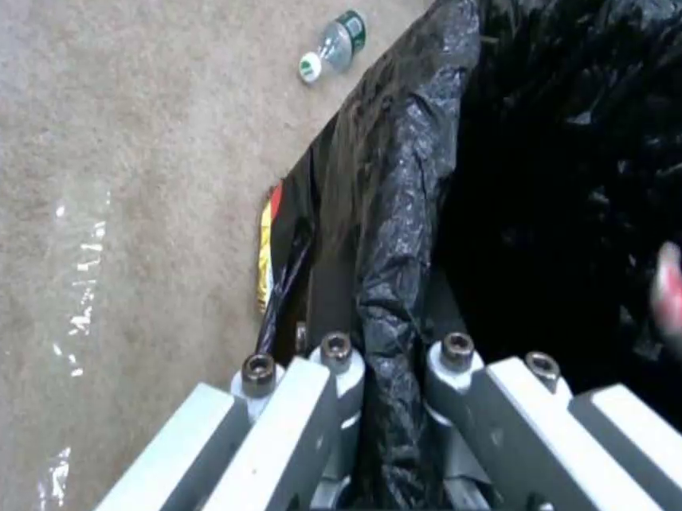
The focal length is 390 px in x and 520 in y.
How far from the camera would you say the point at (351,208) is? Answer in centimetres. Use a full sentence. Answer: The distance between the lens and the point at (351,208) is 12.9 centimetres.
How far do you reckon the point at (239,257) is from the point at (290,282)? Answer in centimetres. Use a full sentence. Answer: As the crow flies, the point at (239,257) to the point at (290,282) is 31.1 centimetres.
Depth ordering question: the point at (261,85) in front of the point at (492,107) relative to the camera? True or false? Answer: false
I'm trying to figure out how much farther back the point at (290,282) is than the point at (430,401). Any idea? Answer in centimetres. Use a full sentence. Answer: Depth-wise, the point at (290,282) exceeds the point at (430,401) by 7.0 centimetres.
